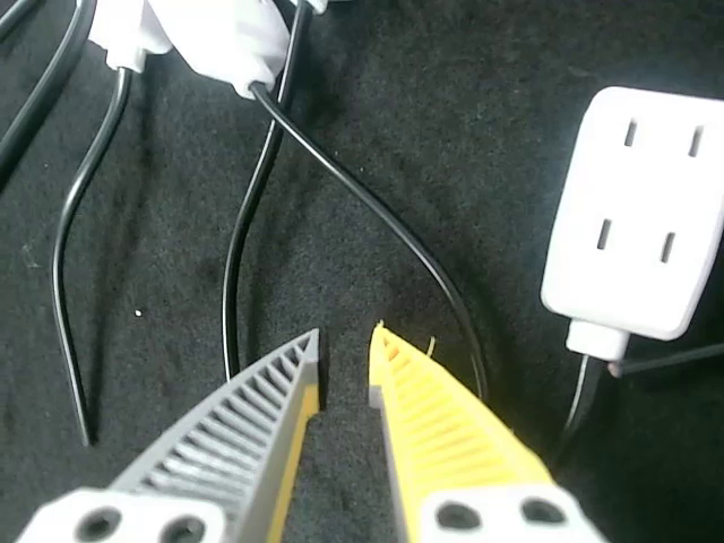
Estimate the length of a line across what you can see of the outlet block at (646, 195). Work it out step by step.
Real size ≈ 5.6 cm
Edges: (603, 358), (674, 94)
Apparent size = sqrt((674 - 603)^2 + (358 - 94)^2) = 273 px
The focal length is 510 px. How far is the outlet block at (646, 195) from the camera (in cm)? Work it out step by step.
Distance = focal length * real size / apparent size = 510 * 5.6 / 273 = 10.5 cm
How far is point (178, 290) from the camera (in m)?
0.169
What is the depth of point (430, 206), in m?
0.142
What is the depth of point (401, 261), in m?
0.145
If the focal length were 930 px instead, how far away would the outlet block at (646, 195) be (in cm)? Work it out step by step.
Distance = focal length * real size / apparent size = 930 * 5.6 / 273 = 19.1 cm
